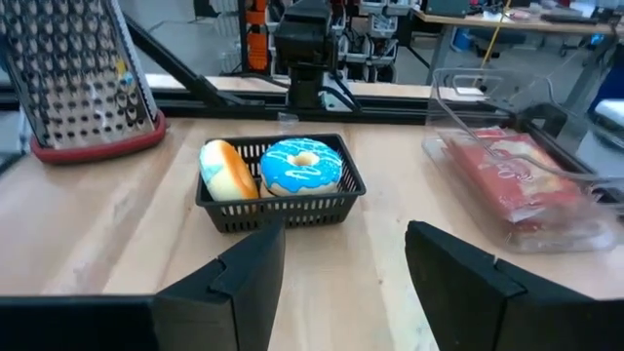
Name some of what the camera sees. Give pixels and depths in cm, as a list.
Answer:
- pale donut (226, 171): 29.0 cm
- black bin (292, 207): 29.0 cm
- blue donut (299, 167): 30.6 cm

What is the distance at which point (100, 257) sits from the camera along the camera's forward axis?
0.280 m

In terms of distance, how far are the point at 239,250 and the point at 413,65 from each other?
349.5 cm

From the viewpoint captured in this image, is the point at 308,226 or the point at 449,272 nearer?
the point at 449,272

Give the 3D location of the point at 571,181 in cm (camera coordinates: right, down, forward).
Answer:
(27.5, 0.5, 33.2)

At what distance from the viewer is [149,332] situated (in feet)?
0.117

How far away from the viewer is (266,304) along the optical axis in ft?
0.266

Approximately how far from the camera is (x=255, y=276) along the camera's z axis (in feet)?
0.234

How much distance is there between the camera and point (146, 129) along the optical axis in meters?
0.411

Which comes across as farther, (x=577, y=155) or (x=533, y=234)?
(x=577, y=155)

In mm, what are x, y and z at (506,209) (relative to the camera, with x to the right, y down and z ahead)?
(190, 32, 309)

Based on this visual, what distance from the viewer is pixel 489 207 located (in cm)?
33.3

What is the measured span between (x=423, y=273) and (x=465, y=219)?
296 millimetres

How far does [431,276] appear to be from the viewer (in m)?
0.086

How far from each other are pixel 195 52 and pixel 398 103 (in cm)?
297.9

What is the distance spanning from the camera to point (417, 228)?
9.6 cm

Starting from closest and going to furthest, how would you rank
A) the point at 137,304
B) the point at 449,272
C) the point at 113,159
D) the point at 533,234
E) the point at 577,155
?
the point at 137,304 < the point at 449,272 < the point at 533,234 < the point at 113,159 < the point at 577,155

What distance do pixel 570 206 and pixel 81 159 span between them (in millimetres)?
540
